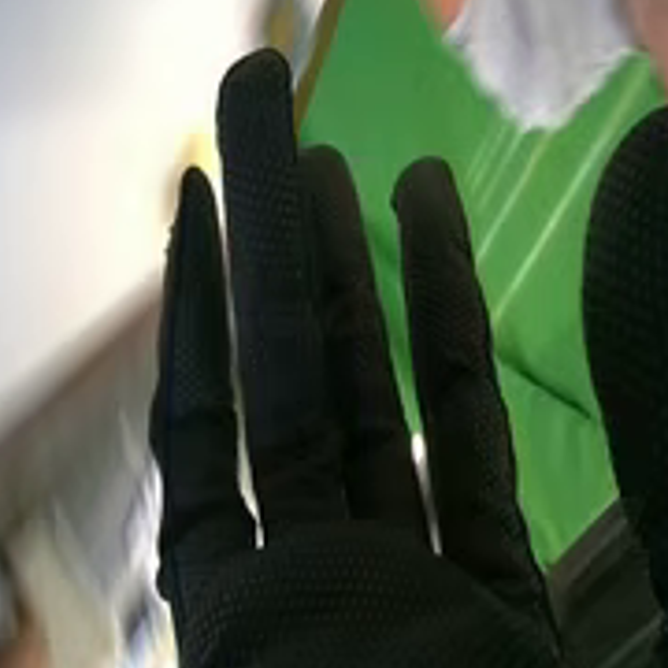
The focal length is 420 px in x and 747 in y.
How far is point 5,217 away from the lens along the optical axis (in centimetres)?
17.6

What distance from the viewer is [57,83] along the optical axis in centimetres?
16.4

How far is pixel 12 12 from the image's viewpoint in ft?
0.46

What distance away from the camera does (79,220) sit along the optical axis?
21.0 cm

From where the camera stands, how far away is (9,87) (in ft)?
0.49

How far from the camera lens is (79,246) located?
0.723 feet

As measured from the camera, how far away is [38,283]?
0.689ft
